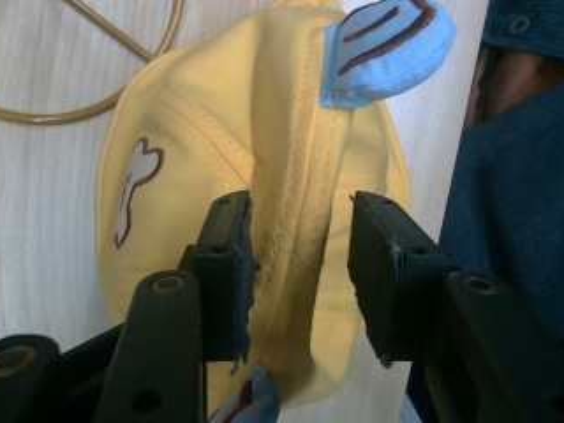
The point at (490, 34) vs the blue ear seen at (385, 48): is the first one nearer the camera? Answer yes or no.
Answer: No.
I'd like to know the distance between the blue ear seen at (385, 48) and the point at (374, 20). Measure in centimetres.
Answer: 1.0 centimetres.
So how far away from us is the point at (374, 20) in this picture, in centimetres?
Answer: 9.2 centimetres.
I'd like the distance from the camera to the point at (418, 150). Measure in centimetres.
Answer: 24.3 centimetres.
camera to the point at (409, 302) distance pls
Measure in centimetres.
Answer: 7.8 centimetres.
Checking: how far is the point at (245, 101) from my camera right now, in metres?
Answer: 0.130 metres.
